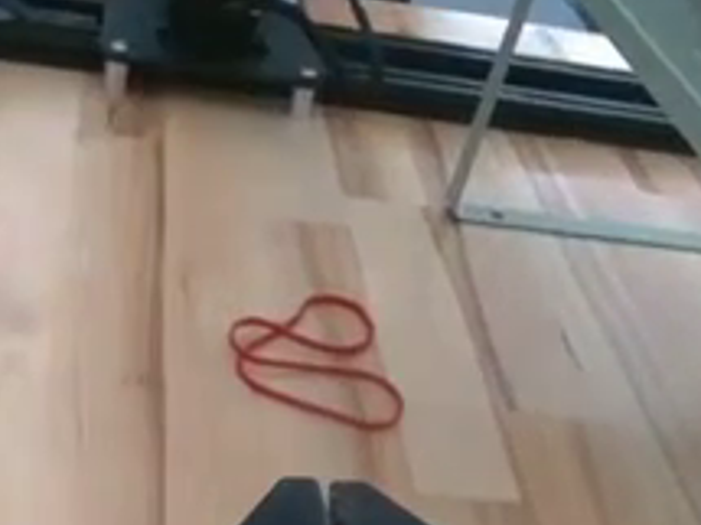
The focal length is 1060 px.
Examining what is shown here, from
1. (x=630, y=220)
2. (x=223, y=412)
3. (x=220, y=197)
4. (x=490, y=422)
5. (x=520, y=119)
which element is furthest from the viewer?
(x=520, y=119)

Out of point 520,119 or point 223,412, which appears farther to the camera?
point 520,119

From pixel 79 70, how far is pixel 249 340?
0.803ft

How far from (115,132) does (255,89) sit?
0.098 m

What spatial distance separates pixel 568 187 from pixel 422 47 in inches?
5.62

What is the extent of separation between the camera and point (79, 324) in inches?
16.56

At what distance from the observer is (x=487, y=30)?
0.781m

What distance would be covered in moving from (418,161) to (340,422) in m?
0.231

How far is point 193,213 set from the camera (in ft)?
1.662

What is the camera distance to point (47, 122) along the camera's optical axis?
54.6 centimetres

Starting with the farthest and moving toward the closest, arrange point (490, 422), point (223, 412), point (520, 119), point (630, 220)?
point (520, 119) → point (630, 220) → point (490, 422) → point (223, 412)

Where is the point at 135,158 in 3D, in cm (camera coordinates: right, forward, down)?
(-11.1, 53.7, -5.3)

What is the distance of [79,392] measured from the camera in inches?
15.30

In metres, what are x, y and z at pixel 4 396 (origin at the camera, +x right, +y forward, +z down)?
(-0.128, 0.377, 0.049)

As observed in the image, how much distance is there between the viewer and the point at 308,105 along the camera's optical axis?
2.015 feet

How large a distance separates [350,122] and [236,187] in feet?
0.382

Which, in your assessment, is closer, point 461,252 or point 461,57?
point 461,252

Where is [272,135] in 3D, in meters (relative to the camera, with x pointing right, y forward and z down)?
(-0.045, 0.590, -0.070)

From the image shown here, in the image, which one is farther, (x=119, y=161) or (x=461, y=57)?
(x=461, y=57)

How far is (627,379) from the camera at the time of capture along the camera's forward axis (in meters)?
0.481

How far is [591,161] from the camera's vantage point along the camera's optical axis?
656mm

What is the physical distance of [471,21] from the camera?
31.54 inches

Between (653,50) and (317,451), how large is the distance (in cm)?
18.4
